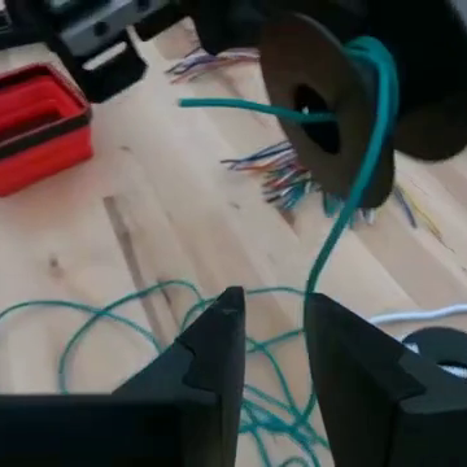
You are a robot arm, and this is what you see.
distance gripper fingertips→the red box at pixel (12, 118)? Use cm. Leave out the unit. 41.3
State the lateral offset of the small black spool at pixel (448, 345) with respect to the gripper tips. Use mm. 111 to the right
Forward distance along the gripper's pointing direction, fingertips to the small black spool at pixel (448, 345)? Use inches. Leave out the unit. 4.3
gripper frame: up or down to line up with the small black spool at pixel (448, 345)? down
